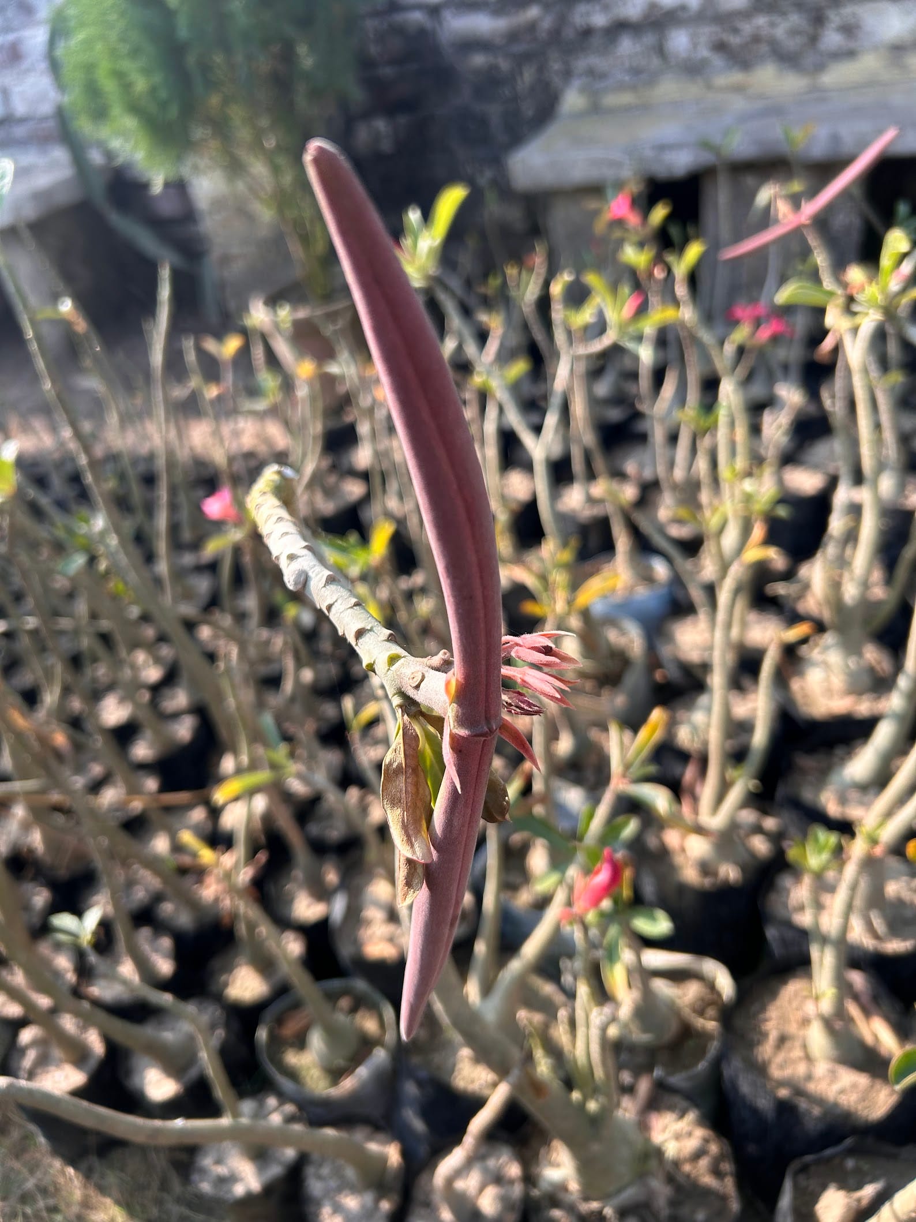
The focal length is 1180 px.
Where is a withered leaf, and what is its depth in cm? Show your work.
Location: (407, 794)
Edges: (398, 712), (414, 861)
Apparent size = √((414 − 398)² + (861 − 712)²) = 150 px
Physical size ≈ 3.8 cm
Distance = focal length × physical size / apparent size = 1180 × 3.8 / 150 = 29.9 cm
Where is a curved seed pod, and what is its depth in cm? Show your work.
Location: (451, 550)
Edges: (341, 153), (414, 1027)
Apparent size = √((414 − 341)² + (1027 − 153)²) = 877 px
Physical size ≈ 19.8 cm
Distance = focal length × physical size / apparent size = 1180 × 19.8 / 877 = 26.6 cm
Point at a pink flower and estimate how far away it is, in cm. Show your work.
Location: (533, 681)
Edges: (517, 749), (544, 632)
Apparent size = √((544 − 517)² + (749 − 632)²) = 120 px
Physical size ≈ 3.0 cm
Distance = focal length × physical size / apparent size = 1180 × 3.0 / 120 = 29.5 cm
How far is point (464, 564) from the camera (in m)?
0.268
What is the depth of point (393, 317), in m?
0.255
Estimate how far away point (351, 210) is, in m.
0.252
